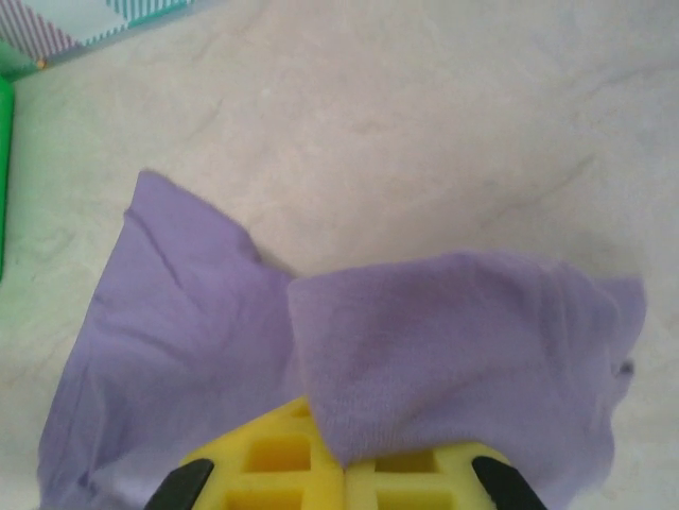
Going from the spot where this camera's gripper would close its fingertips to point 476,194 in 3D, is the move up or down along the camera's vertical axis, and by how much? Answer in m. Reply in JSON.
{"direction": "up", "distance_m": 0.084}

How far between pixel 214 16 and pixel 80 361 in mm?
413

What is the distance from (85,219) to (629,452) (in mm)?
565

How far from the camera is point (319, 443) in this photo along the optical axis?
69 mm

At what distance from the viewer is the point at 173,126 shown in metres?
0.459

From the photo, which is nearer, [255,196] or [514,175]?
[514,175]

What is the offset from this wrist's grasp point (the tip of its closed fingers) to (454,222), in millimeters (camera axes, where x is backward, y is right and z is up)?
(-242, 95, 62)

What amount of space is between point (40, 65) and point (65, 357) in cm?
41.3

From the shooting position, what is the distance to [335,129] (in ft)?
1.263

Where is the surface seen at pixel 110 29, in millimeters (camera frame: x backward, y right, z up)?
(-536, -290, 295)

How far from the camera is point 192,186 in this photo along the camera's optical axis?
0.438 meters

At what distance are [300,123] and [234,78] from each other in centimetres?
10.1

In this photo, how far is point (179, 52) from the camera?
1.546ft

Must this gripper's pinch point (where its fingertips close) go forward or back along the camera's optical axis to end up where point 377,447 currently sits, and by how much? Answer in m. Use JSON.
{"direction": "back", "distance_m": 0.023}

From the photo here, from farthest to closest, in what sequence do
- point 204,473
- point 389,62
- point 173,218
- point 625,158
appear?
1. point 173,218
2. point 389,62
3. point 625,158
4. point 204,473

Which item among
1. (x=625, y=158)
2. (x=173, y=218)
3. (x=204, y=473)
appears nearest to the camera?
(x=204, y=473)

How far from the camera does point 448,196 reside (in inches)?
13.38

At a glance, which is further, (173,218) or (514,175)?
(173,218)

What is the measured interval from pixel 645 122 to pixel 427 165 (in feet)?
0.512

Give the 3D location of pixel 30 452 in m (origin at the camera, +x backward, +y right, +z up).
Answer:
(-0.474, -0.349, -0.224)

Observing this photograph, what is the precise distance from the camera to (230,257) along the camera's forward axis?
0.408m

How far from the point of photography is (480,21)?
0.349 meters

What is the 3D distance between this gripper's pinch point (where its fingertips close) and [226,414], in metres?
0.328

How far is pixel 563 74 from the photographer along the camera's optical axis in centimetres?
32.0

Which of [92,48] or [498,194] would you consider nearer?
[498,194]

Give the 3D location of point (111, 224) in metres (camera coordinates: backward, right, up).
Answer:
(-0.474, -0.255, 0.036)
